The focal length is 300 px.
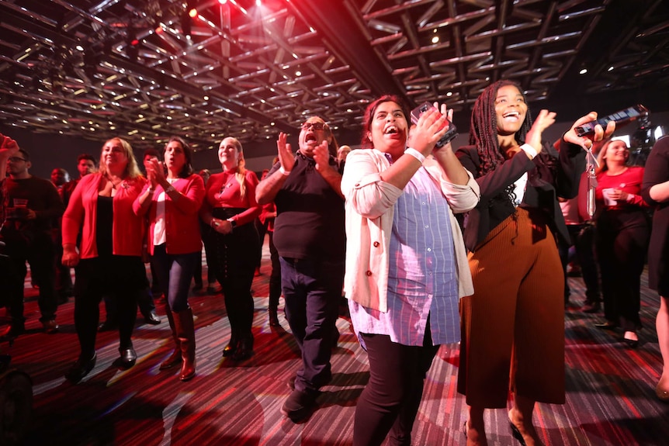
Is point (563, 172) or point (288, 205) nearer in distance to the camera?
point (563, 172)

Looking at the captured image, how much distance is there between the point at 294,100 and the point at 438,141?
28.8 feet

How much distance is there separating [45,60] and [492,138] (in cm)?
879

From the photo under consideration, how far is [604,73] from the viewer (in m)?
6.88

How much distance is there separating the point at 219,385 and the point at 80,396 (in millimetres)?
889

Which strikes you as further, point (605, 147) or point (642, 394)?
point (605, 147)

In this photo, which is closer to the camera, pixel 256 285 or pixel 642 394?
pixel 642 394

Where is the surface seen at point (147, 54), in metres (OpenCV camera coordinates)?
(-3.94, -3.54, 6.38)

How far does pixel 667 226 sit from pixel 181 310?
3072mm

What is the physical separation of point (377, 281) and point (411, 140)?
0.47m

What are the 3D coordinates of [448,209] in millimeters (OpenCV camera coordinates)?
(432, -53, 1152)

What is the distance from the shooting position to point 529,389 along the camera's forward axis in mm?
1369

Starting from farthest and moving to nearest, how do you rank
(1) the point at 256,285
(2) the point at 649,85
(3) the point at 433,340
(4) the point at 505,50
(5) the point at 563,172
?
(2) the point at 649,85
(4) the point at 505,50
(1) the point at 256,285
(5) the point at 563,172
(3) the point at 433,340

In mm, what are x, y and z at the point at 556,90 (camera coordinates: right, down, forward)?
(5719, -3413, 7797)

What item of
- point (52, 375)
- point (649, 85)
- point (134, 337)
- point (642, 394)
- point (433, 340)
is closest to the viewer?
point (433, 340)

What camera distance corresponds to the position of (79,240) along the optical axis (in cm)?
239

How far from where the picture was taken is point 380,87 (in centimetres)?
722

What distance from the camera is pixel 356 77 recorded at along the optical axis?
277 inches

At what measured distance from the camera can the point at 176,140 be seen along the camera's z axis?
7.61 ft

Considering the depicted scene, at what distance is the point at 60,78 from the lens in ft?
22.1

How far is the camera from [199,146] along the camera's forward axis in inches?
569

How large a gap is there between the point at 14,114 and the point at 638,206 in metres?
14.6

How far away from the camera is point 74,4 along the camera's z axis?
16.3ft
